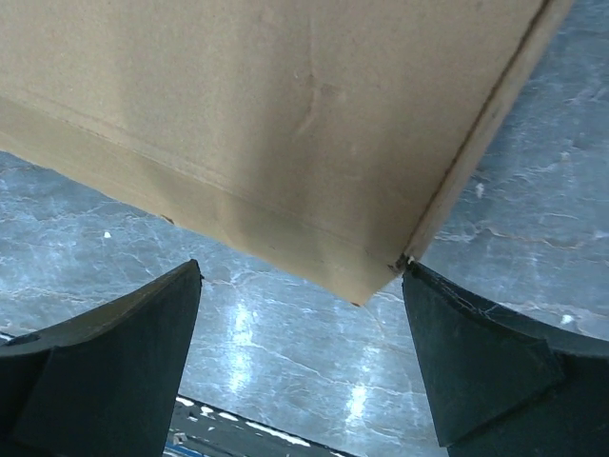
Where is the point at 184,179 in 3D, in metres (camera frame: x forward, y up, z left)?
(0.142, 0.019, 0.046)

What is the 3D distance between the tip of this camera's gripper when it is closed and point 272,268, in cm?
5.8

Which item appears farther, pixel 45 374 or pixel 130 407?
pixel 130 407

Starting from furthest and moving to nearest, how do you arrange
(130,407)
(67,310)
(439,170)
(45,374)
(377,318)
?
(67,310)
(377,318)
(439,170)
(130,407)
(45,374)

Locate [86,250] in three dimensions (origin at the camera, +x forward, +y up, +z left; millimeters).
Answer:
(235, -14, 139)

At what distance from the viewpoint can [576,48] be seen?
0.431 feet

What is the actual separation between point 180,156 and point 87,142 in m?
0.04

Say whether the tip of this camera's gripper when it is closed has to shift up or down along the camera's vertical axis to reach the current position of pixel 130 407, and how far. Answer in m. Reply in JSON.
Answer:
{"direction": "down", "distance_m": 0.027}

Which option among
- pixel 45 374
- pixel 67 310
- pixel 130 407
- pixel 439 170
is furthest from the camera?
pixel 67 310

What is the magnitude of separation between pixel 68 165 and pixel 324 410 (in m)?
0.20

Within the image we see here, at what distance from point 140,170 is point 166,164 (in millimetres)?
15

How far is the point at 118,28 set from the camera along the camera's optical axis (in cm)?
12.4

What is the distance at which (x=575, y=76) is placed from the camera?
0.14 m

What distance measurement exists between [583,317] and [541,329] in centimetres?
12.3

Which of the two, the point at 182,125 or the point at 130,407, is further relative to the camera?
the point at 182,125

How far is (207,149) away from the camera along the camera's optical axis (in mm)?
132

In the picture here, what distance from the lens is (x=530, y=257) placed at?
16.8 centimetres

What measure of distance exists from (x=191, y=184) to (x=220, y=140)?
0.02 meters

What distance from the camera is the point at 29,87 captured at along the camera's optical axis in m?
0.14

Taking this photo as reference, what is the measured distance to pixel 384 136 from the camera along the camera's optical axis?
11.4 cm

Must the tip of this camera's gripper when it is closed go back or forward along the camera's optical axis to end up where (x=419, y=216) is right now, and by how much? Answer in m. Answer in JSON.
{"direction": "back", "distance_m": 0.029}

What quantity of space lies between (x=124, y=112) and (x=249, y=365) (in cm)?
17.2

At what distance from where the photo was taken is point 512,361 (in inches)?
2.84

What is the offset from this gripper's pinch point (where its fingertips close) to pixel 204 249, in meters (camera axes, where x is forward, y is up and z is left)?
(0.062, 0.005, 0.055)

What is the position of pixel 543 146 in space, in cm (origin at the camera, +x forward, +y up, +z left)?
(14.7, 3.3, -9.6)

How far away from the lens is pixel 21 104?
0.485 feet

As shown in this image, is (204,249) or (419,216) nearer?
(419,216)
